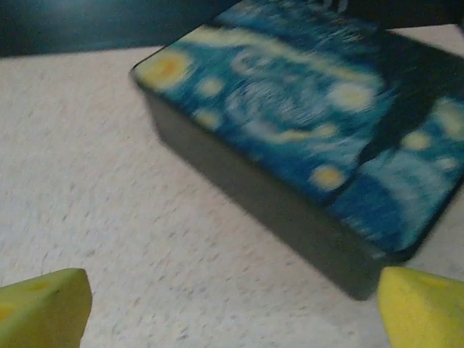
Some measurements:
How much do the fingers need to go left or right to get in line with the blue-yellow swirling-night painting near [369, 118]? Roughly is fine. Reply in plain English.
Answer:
I'd say 9 cm to the right.
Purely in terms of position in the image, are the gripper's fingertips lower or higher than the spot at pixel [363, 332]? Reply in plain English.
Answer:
The gripper's fingertips are higher in the image.
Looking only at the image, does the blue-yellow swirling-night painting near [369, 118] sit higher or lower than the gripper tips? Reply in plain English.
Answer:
The blue-yellow swirling-night painting near [369, 118] is higher in the image.
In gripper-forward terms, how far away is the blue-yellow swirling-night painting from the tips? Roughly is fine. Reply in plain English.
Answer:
Estimated 14 cm.
